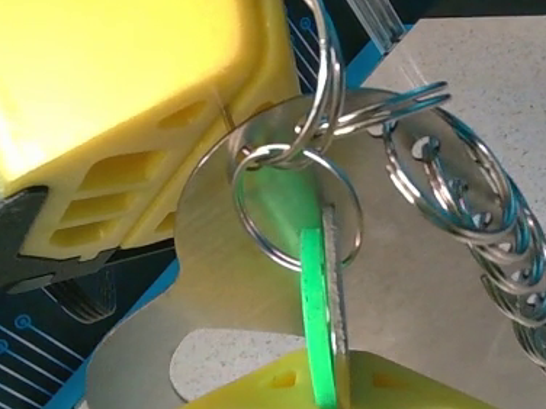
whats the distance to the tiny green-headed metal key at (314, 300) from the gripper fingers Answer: About 28 mm.
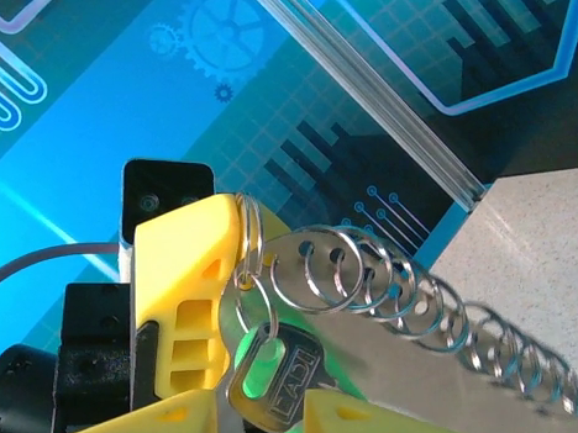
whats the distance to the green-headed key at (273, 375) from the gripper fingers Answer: About 20 mm.
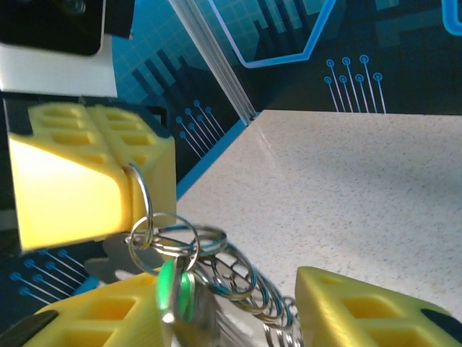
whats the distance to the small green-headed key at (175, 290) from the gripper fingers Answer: About 22 mm.
